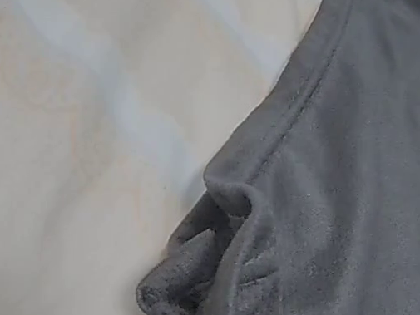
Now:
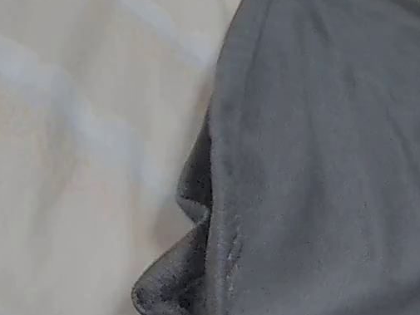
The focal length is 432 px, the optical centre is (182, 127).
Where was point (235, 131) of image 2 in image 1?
[287, 147]
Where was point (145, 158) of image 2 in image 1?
[189, 165]
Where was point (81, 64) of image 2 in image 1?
[133, 41]
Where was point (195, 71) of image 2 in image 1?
[256, 75]
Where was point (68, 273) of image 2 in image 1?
[77, 289]
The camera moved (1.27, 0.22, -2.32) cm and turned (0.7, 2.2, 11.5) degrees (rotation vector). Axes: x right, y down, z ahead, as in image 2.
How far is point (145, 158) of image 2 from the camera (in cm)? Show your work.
Same point in image 1: (189, 165)
Lens distortion: small
Without the rotation = (189, 165) rotated by (-0.7, -2.2, -11.5) degrees = (180, 170)
Shift in x = 180 − 145 = 35 px
Pixels from centre = 180 − 182 = -2 px
Depth = (focal length × move right − pixels from centre × move ahead) ÷ shift = (432 × 1.27 − (-2) × (-2.32)) ÷ 35 = (548.64 − 4.64) ÷ 35 = 544 ÷ 35 = 15.5 cm
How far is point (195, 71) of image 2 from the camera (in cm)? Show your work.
Same point in image 1: (256, 75)
Lens distortion: small
Without the rotation = (256, 75) rotated by (-0.7, -2.2, -11.5) degrees = (228, 69)
Shift in x = 228 − 195 = 33 px
Pixels from centre = 228 − 182 = 46 px
Depth = (focal length × move right − pixels from centre × move ahead) ÷ shift = (432 × 1.27 − 46 × (-2.32)) ÷ 33 = (548.64 − (-106.72)) ÷ 33 = 655.36 ÷ 33 = 19.9 cm
